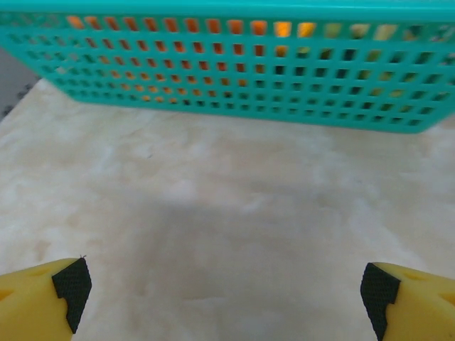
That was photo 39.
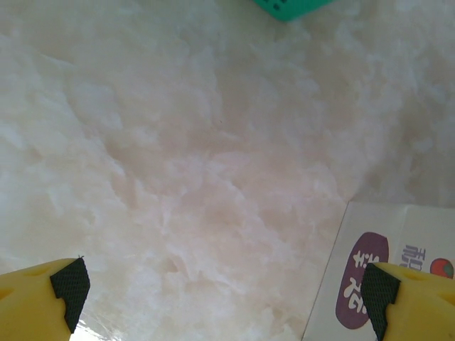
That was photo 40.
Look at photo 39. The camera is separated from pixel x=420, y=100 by 0.153m.
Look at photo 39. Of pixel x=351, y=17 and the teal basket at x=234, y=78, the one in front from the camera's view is pixel x=351, y=17.
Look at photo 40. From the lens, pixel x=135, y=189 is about 0.201m away.
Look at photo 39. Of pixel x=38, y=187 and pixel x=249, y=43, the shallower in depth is pixel x=249, y=43.
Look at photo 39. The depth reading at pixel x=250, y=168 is 0.190m.
